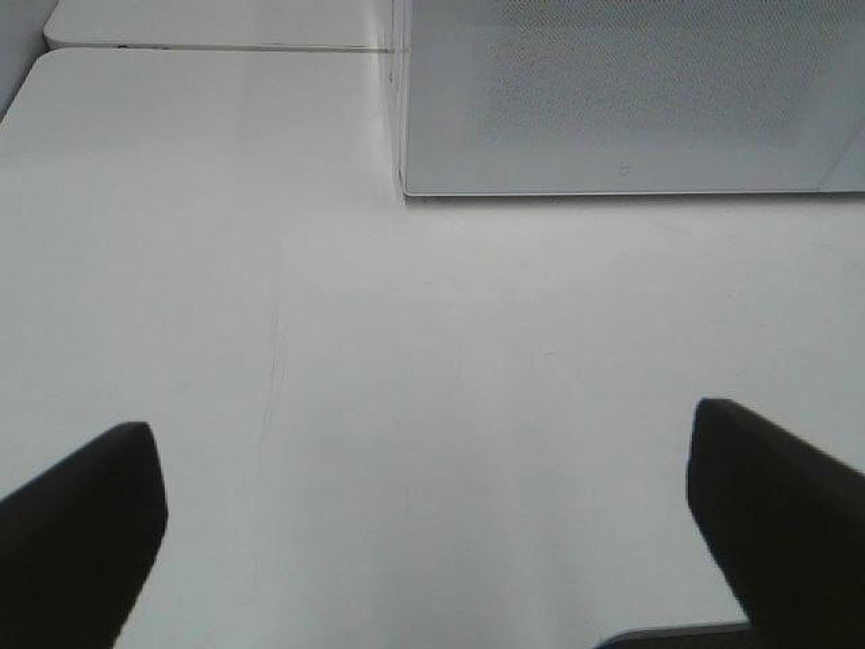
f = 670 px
The left-right offset of the microwave at x=521, y=98 with respect to the end effector is 74 millimetres to the right.
In the wrist camera image, pointing straight at the microwave at x=521, y=98 requires the gripper to move up.
The depth of the microwave at x=521, y=98 is 498 millimetres.
